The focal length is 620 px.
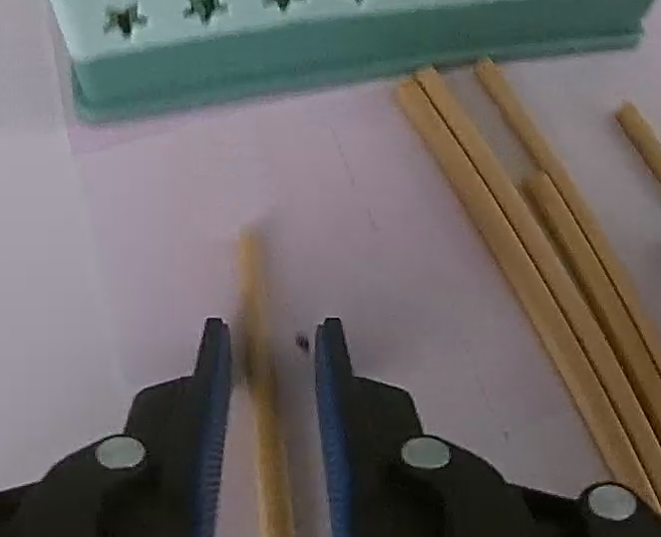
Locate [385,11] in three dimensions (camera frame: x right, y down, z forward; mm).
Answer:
(14, -63, 142)

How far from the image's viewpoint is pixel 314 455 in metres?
0.128

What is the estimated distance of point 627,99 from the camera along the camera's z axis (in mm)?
175

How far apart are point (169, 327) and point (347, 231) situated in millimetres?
47

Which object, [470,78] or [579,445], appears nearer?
[579,445]

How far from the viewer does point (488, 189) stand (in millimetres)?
151

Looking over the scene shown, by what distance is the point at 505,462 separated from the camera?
0.131 meters

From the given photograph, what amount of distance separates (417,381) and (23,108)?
0.406 ft

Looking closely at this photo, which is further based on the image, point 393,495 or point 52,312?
point 52,312

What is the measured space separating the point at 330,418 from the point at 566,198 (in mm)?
93

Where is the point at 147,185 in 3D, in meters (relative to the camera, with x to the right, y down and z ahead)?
(-0.045, -0.020, 0.145)

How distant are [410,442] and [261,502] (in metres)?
0.051

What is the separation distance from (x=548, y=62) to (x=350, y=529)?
0.154 meters

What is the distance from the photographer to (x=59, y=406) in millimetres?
123

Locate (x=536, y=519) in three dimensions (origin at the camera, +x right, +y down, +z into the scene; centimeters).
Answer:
(2.9, 3.5, 7.6)

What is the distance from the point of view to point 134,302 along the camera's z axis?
134mm

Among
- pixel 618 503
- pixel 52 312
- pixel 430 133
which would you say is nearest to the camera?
pixel 618 503

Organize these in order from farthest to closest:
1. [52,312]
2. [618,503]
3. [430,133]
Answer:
[430,133] → [52,312] → [618,503]

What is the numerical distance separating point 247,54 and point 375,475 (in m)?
0.105

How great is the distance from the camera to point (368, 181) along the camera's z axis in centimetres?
15.2

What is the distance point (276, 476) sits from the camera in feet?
0.408

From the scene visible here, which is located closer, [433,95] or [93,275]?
[93,275]

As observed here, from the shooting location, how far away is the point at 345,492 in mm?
80
